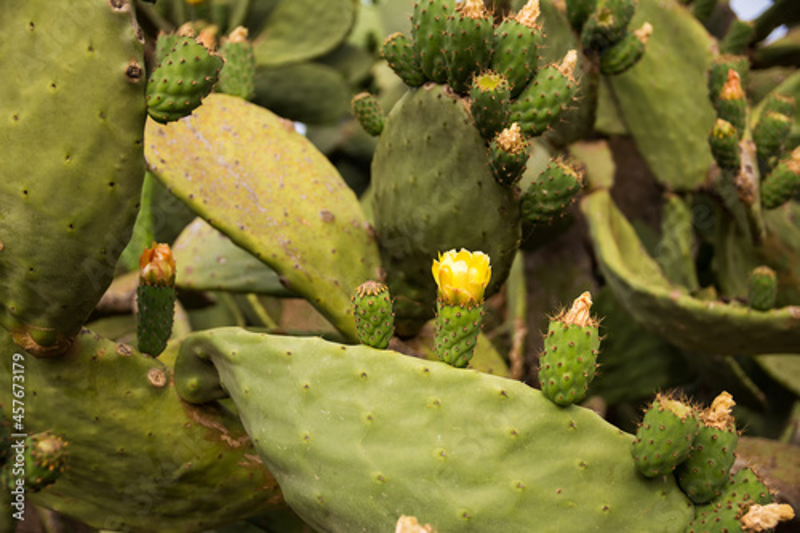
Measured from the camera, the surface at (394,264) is 50.5 inches away.
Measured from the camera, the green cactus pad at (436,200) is 47.1 inches away.
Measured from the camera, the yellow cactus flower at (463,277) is 40.4 inches away.
